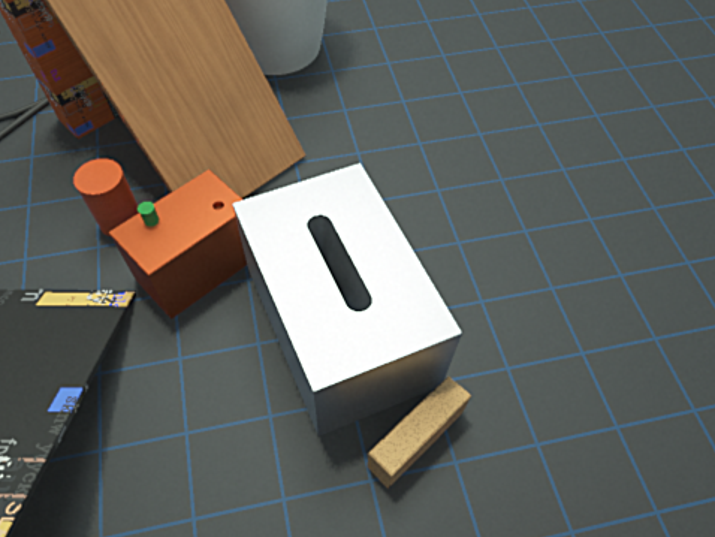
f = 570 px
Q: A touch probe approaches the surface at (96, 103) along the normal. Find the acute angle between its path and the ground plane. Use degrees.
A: Approximately 0°.
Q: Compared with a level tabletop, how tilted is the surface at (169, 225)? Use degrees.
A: Approximately 0°.
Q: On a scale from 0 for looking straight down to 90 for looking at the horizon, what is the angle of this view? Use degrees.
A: Approximately 35°.
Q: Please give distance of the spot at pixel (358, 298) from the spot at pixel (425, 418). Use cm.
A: Approximately 7.6 cm.
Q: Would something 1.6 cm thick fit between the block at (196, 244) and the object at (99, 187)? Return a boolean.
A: True
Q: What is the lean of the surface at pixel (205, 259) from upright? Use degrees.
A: Approximately 0°.
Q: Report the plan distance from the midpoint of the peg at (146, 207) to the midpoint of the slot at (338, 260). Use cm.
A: Approximately 11.8 cm.
